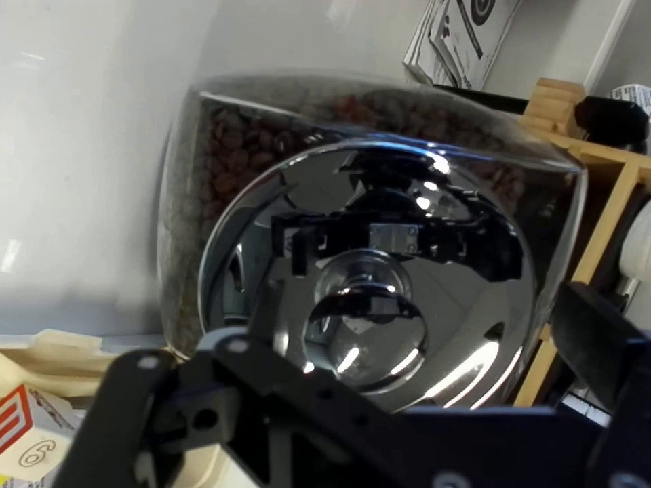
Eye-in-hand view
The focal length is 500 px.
Question: How far away from the viewer does the point at (202, 367) sit?
A) 18.4 centimetres
B) 11.4 centimetres
C) 7.1 centimetres
Answer: B

Question: Compute the depth of the point at (491, 430) in camera coordinates.
A) 9.0 centimetres
B) 1.3 centimetres
C) 4.7 centimetres
D) 2.5 centimetres
Answer: A

Question: Is the silver lid at pixel (355, 231) less than 40 centimetres away from where the picture was taken?
A) Yes
B) No
Answer: A

Question: Tell me if the point at (593, 84) is beyond 30 centimetres from the camera.
A) Yes
B) No
Answer: A

